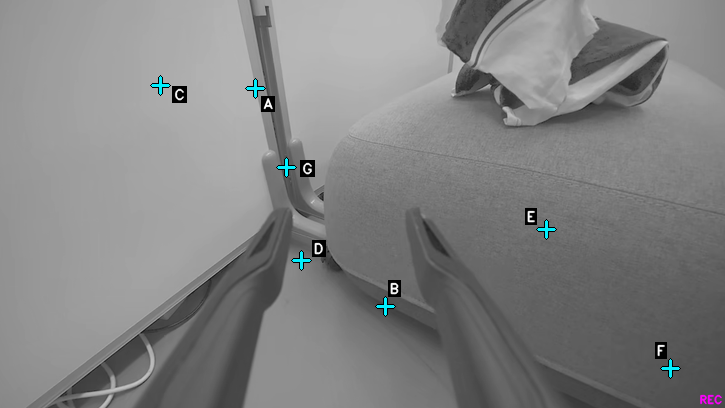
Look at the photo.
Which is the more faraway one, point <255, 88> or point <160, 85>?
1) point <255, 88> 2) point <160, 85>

1) point <255, 88>

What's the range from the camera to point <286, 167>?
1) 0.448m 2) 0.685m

2) 0.685m

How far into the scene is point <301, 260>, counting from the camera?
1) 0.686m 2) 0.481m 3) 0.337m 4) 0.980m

1) 0.686m

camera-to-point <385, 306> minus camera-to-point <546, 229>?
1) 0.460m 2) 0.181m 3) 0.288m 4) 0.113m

3) 0.288m

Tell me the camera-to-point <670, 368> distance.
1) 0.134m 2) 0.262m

2) 0.262m

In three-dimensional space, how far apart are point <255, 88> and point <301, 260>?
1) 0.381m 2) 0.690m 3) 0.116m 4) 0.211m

1) 0.381m

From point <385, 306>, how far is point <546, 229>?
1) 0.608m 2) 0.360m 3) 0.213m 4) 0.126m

2) 0.360m

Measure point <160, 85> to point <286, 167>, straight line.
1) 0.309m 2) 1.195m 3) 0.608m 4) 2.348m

1) 0.309m

